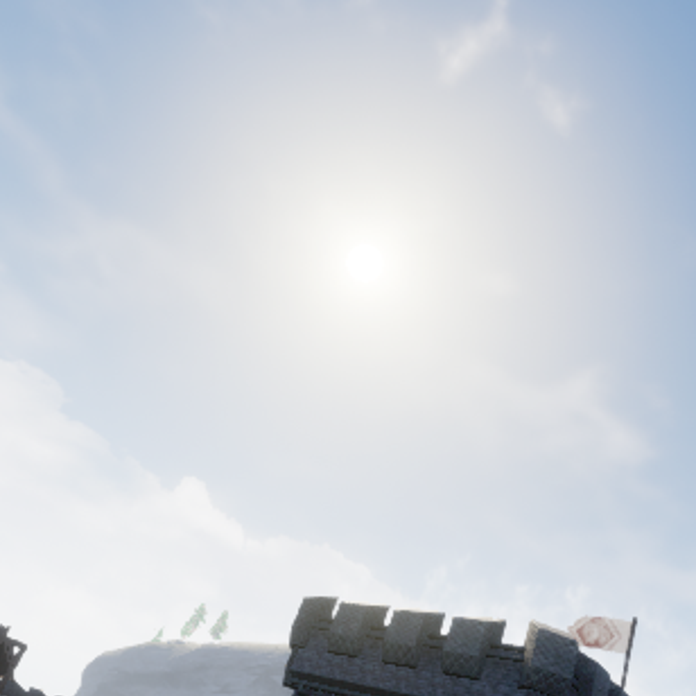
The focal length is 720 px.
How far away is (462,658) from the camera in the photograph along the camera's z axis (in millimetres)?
21804

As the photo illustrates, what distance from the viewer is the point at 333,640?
2544 cm

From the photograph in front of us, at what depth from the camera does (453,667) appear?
2190 centimetres

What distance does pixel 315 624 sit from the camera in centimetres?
2692

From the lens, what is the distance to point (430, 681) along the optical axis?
22.4m

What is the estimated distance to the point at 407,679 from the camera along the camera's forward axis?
23.0 metres

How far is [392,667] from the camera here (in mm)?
23658

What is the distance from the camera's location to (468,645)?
21903 mm

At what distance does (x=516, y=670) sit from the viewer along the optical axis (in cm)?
2090
